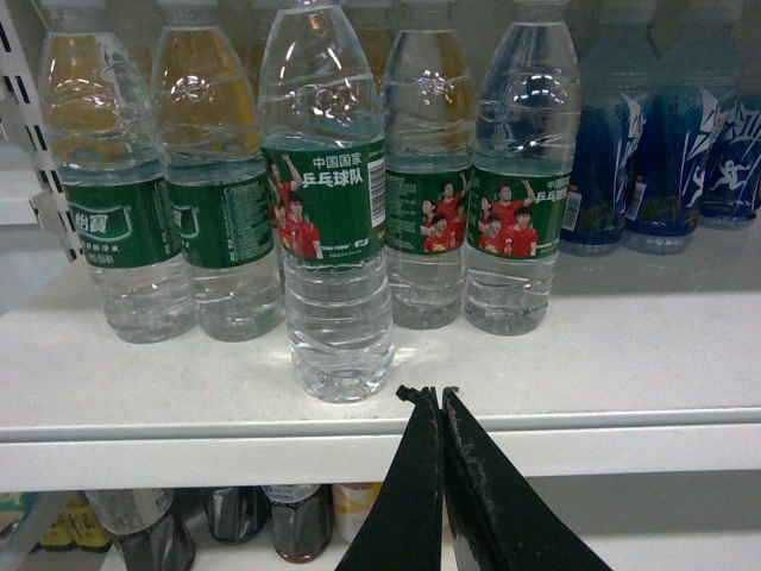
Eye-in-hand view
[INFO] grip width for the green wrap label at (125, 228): 6 cm
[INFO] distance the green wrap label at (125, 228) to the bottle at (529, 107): 25 cm
